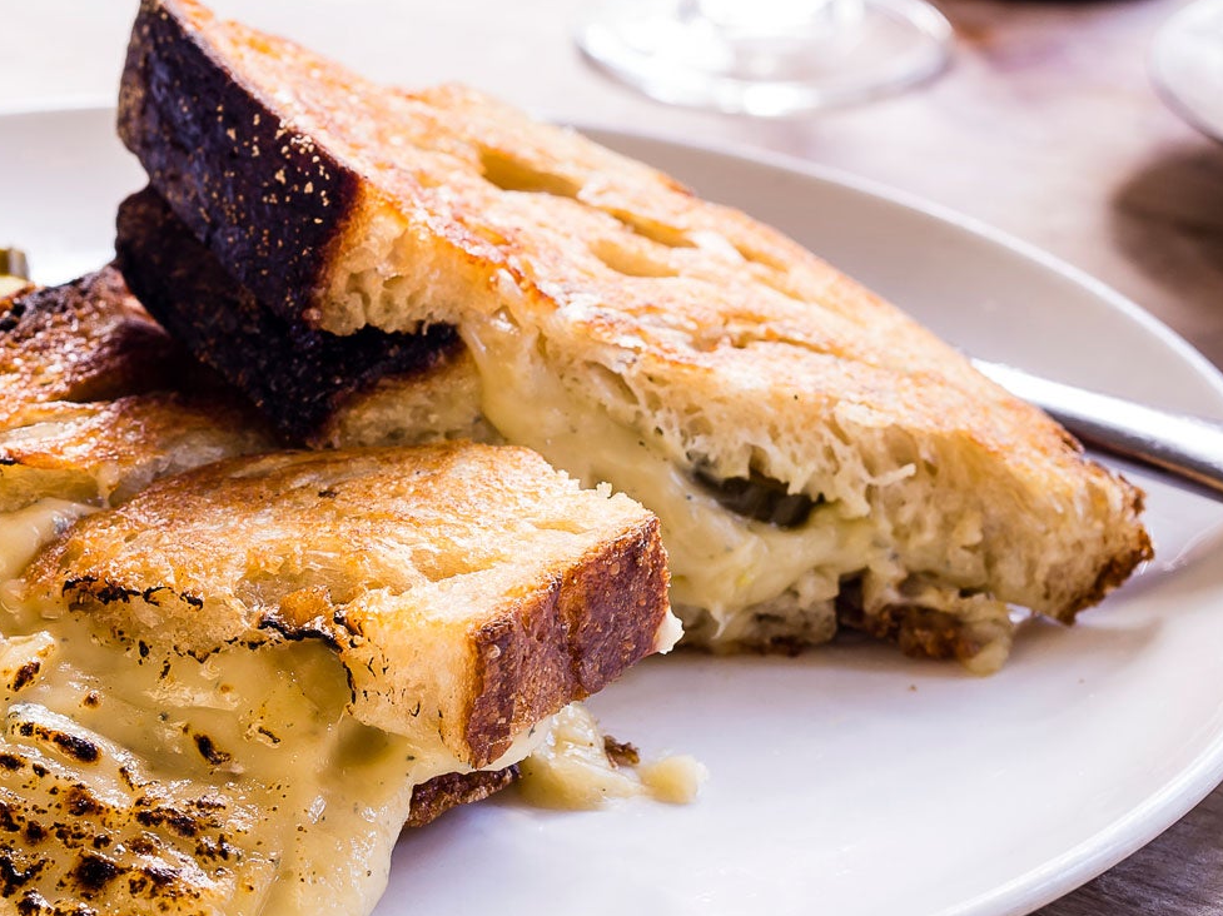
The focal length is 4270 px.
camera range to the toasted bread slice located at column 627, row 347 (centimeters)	55.3
